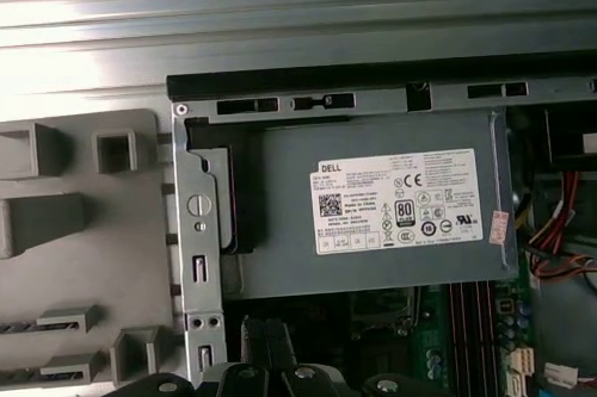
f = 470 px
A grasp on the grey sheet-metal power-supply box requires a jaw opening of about 7.8 cm.
